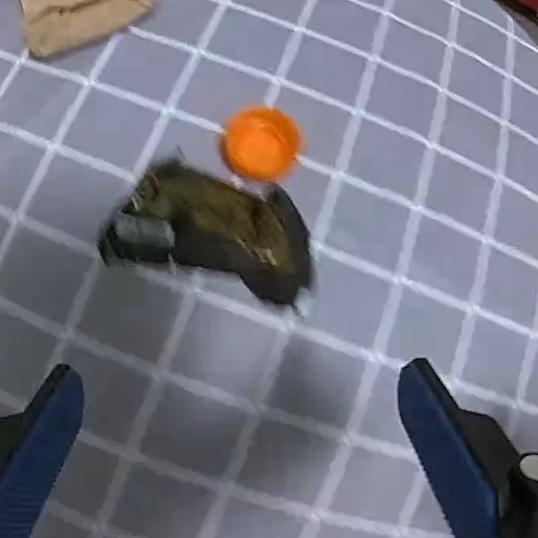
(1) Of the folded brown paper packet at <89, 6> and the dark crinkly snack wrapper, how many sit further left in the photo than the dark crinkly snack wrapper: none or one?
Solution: one
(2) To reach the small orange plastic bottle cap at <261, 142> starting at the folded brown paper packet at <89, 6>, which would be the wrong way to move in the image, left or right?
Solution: left
